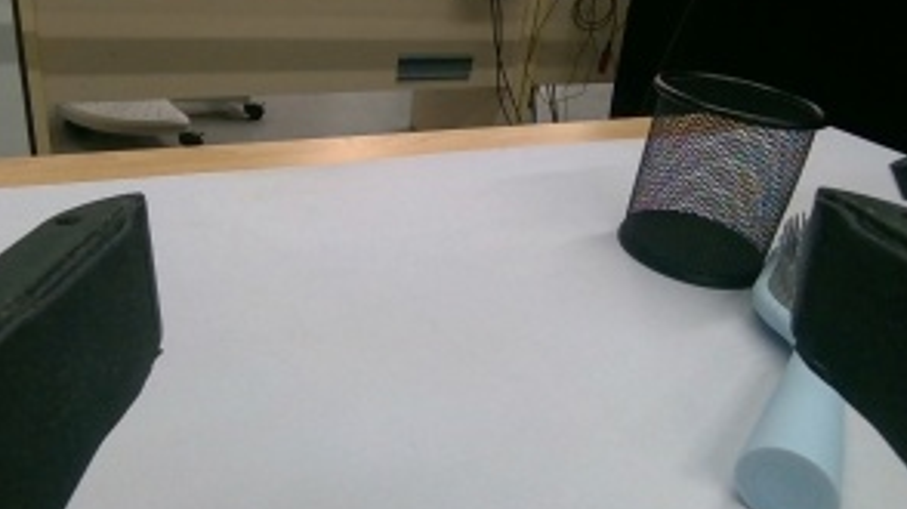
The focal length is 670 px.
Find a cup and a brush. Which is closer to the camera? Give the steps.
Cup: pixel (717, 180), depth ≈ 34.8 cm
Brush: pixel (794, 461), depth ≈ 21.7 cm
Depths: 21.7 < 34.8
Answer: brush
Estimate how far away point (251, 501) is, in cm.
21.0
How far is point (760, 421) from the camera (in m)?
0.242
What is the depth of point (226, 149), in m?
0.512
